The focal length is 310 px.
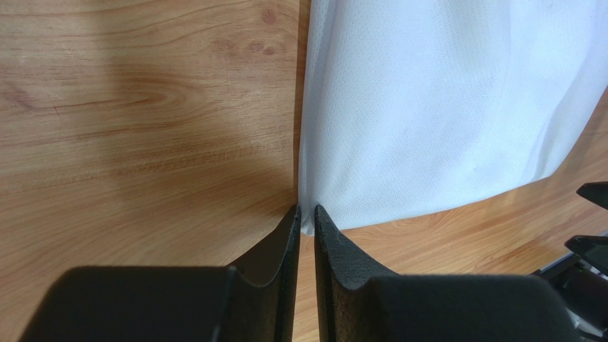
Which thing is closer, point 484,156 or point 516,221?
point 484,156

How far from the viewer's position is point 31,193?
0.316ft

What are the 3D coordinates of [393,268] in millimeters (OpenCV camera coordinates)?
(61, 68, 220)

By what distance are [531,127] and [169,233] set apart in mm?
245

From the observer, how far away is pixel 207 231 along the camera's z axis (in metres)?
0.133

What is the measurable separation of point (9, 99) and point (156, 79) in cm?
3.8

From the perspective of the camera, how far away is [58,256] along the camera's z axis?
4.26 inches

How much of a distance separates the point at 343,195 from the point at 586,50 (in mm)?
206

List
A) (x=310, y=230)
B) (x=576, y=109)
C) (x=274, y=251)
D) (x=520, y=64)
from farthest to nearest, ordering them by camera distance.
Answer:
(x=576, y=109) > (x=520, y=64) > (x=310, y=230) > (x=274, y=251)

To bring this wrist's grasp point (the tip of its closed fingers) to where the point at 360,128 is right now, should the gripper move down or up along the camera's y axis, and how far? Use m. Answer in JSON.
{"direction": "up", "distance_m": 0.040}

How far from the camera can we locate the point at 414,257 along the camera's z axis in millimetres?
228

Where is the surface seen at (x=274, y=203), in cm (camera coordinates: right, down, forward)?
(-1.6, 1.4, 14.4)

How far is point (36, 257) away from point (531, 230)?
398 millimetres

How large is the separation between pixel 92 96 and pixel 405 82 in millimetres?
127

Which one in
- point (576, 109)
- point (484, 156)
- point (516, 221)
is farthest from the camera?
point (516, 221)

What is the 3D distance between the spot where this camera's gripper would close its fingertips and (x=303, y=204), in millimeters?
5

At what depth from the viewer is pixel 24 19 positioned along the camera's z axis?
0.261 ft

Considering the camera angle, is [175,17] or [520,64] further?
[520,64]

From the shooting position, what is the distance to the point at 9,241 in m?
0.099

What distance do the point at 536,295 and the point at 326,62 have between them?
11.1cm

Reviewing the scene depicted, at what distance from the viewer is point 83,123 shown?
95 mm

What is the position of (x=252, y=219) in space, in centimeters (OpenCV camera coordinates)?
(-2.5, 2.1, 14.2)

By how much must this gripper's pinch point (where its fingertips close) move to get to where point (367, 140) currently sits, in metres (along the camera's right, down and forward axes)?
(0.030, -0.035, 0.001)

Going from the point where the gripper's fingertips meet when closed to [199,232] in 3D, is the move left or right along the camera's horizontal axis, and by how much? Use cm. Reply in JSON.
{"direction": "left", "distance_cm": 4.6}

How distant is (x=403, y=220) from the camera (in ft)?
0.658

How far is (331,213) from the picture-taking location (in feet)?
0.527

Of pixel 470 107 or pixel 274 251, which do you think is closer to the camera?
pixel 274 251
